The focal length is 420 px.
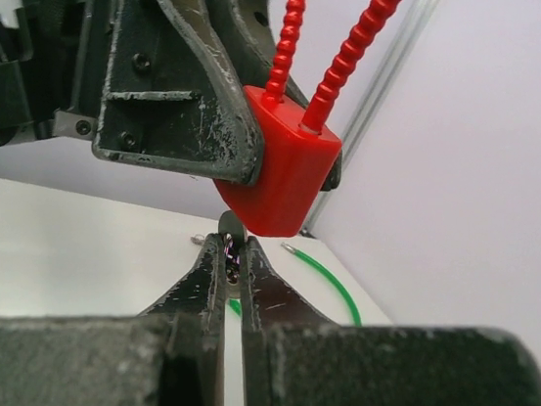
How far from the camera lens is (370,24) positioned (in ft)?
0.302

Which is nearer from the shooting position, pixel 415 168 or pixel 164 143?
pixel 164 143

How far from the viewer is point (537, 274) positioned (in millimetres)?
618

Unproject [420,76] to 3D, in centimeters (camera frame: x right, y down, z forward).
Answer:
(28.4, -24.3, 82.7)

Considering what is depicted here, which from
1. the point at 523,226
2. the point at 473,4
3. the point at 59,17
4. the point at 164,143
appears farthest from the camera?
the point at 473,4

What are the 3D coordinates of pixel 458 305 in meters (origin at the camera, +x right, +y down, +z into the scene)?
(0.298, 0.164, 0.702)

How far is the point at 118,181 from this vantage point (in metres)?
0.778

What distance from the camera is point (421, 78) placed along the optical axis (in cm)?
82.6

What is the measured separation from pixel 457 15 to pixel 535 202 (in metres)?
0.372

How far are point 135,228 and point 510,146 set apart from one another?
0.587m

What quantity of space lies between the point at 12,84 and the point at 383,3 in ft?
0.706

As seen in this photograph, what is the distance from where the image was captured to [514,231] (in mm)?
651

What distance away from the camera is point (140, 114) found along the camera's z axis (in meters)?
0.142

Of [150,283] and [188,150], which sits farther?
[150,283]

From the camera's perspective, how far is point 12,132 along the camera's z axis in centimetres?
23.7

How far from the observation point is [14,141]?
9.61 inches

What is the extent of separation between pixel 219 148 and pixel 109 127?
5.4cm

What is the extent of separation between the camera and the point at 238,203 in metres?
0.116

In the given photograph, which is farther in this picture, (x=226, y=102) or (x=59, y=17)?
(x=59, y=17)

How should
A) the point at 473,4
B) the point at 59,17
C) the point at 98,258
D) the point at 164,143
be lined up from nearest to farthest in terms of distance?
the point at 164,143 → the point at 59,17 → the point at 98,258 → the point at 473,4

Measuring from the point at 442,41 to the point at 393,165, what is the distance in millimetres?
244

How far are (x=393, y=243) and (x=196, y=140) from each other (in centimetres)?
75.0

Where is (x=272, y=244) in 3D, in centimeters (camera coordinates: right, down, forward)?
(0.1, 7.5, 78.0)
